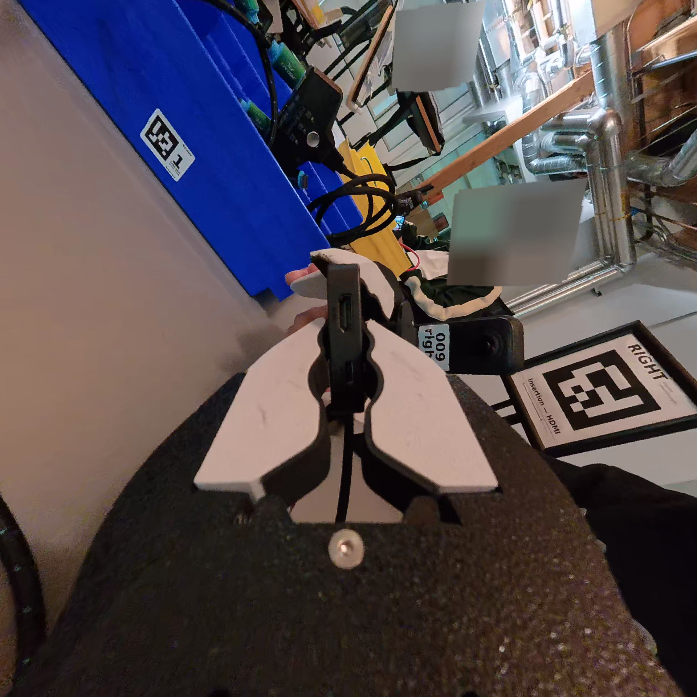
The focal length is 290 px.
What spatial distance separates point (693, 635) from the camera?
214 millimetres

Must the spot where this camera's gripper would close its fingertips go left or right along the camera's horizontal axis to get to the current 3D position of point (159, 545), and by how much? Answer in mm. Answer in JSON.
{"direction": "left", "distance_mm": 34}

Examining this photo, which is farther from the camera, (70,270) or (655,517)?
(655,517)

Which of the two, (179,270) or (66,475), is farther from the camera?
(179,270)

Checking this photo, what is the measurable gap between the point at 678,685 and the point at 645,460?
9.431ft

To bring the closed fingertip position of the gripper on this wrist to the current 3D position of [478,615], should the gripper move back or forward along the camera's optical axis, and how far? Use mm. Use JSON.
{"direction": "back", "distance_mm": 101}

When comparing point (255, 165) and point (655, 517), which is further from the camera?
point (655, 517)

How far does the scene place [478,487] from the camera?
62 mm

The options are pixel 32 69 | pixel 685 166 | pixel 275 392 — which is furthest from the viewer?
pixel 685 166

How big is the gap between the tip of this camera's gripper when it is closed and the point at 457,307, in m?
1.039

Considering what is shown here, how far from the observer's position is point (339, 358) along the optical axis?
0.111 meters

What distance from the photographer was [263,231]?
25.3 centimetres

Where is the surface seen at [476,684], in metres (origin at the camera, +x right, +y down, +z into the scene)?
(0.016, 0.042, 0.037)

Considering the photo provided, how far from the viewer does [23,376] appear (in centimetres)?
13.3

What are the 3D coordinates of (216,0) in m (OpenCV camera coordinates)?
(-0.101, -0.265, 0.223)

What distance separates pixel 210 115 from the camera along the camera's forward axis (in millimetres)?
215

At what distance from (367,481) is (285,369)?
1.66 inches

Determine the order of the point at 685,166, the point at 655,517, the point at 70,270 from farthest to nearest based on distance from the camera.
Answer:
the point at 685,166 > the point at 655,517 > the point at 70,270

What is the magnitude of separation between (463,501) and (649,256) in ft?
15.772

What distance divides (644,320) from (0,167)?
158.78 inches

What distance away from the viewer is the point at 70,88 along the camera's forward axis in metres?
0.217

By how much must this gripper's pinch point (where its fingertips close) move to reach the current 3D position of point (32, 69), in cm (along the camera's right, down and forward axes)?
(-21.3, -17.7, 5.4)

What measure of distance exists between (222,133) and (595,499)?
20.67 inches

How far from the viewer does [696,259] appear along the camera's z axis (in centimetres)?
279.1

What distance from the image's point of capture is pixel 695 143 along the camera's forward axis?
2.067m

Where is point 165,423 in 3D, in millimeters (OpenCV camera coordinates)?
(-111, 45, 177)

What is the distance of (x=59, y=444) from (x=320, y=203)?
0.934ft
